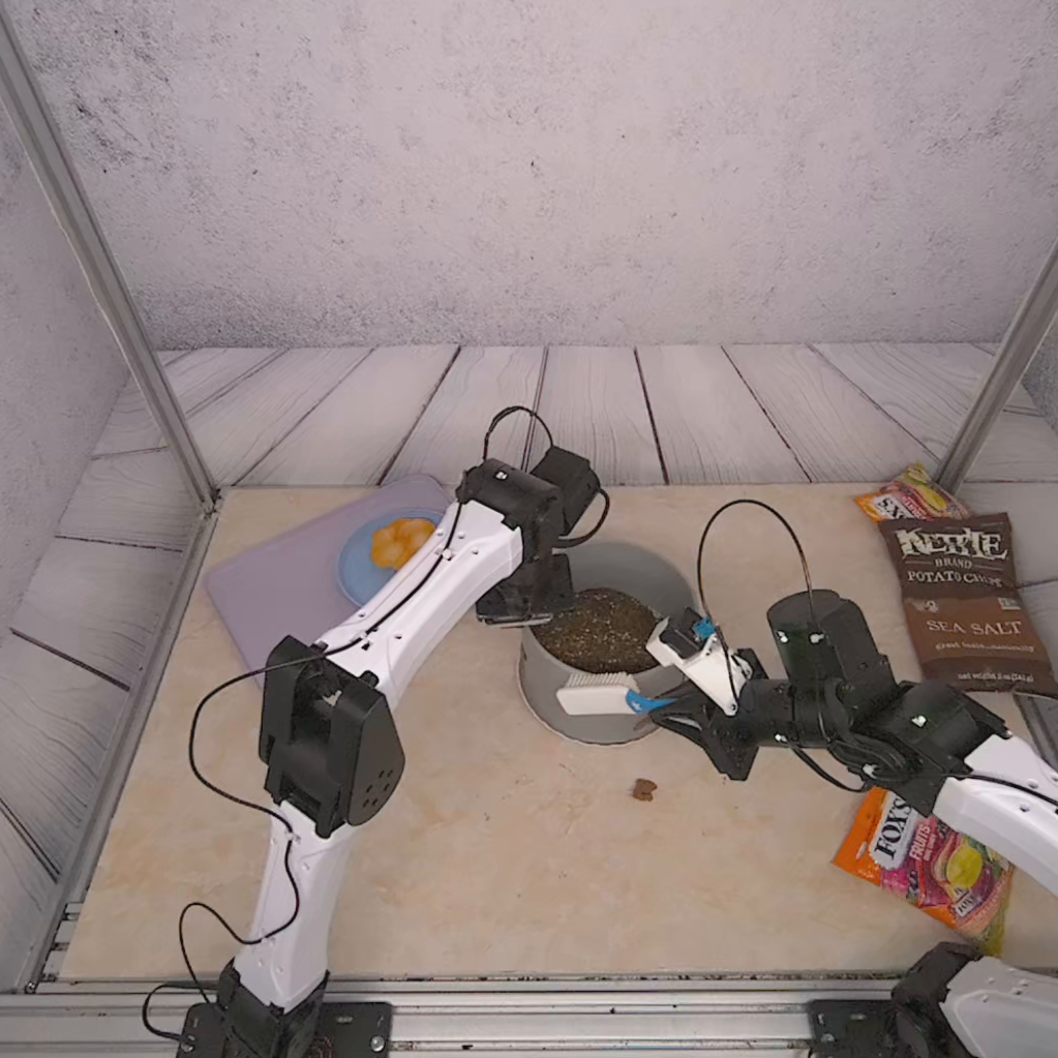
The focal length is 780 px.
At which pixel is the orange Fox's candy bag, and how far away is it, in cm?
(913, 497), 117.5 cm
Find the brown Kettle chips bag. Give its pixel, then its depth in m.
(974, 634), 1.030 m
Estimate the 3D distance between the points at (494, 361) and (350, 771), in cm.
70.3
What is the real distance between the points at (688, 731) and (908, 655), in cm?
48.1
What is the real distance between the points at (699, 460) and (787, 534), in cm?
67.9
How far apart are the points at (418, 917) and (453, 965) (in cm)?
6.1
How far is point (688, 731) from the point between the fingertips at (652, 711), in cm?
4.3
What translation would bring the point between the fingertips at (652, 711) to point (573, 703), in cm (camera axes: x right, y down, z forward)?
-7.1, 0.7, 7.0
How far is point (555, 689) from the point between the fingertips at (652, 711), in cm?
11.4
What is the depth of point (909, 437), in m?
1.207
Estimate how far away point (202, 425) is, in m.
1.173
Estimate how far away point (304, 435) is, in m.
1.194
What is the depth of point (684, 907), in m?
0.837
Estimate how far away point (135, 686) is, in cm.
106.6
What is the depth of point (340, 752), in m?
0.527
